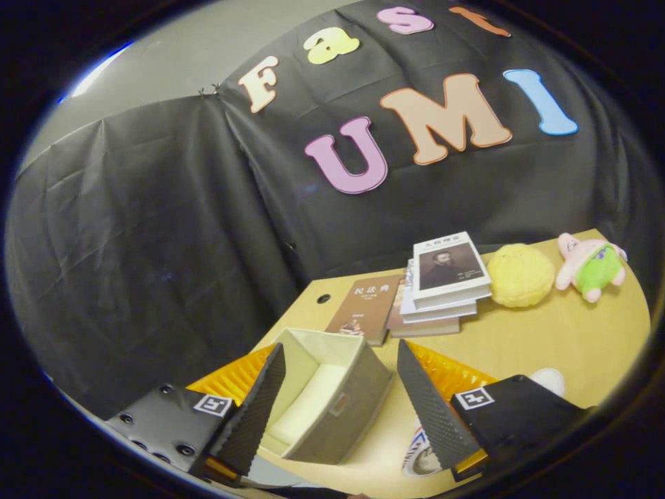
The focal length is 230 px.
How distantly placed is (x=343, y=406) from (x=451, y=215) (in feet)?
2.424

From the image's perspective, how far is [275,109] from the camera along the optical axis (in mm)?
788

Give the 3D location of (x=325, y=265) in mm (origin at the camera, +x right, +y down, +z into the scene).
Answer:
(-37, 93, 1139)

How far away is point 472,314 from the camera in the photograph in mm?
392

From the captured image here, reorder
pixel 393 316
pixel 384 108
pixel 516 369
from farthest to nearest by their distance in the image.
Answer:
1. pixel 384 108
2. pixel 393 316
3. pixel 516 369

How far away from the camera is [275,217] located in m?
1.067

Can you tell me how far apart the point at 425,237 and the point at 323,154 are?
21.34 inches

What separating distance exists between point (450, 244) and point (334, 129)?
0.617 metres

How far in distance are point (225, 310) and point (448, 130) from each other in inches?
44.55

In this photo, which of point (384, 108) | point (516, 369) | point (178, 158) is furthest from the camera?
point (178, 158)

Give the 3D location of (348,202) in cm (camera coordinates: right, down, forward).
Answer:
(6.5, -21.8, 90.4)

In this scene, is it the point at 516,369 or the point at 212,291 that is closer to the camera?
the point at 516,369

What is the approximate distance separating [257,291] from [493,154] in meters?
1.129

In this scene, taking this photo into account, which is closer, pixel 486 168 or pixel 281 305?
pixel 486 168

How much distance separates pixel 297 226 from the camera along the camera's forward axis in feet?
3.460

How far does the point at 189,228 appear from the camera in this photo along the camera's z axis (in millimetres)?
805

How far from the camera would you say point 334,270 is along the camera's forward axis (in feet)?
3.653

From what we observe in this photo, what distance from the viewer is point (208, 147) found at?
34.69 inches

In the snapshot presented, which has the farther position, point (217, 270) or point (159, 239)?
point (217, 270)

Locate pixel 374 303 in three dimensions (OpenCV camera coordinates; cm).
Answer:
(11.3, 16.7, 59.4)

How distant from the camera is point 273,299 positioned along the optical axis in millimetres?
1046

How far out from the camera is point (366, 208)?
0.881 metres

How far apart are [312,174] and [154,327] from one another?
37.37 inches
